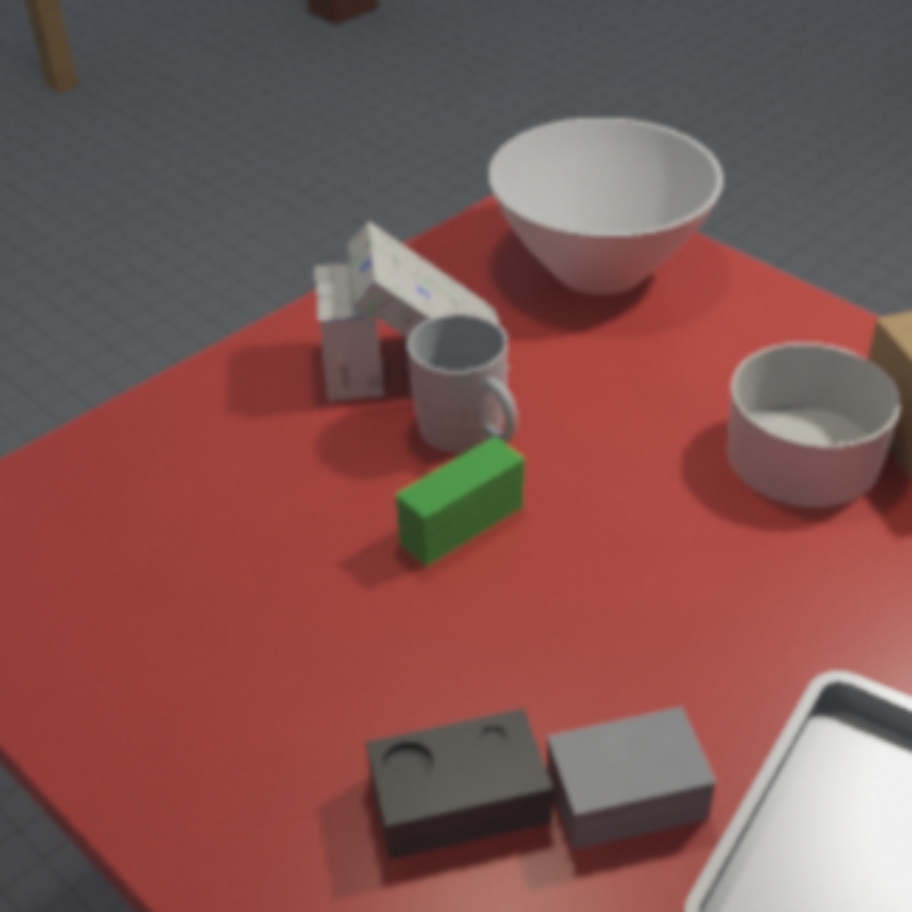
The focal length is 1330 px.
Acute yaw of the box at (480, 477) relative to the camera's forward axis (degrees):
51
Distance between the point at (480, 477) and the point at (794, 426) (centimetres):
27.9
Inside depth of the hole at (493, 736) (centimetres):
0.3
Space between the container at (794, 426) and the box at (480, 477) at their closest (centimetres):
16.7
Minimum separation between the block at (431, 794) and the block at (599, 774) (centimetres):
0.7
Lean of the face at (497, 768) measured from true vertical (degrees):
90
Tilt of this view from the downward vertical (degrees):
49
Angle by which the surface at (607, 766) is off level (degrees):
0
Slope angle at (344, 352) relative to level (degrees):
90
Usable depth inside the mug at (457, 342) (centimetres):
8.1
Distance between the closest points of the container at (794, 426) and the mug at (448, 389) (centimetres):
16.5
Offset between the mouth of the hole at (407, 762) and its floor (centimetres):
0.6
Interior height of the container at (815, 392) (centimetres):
5.9
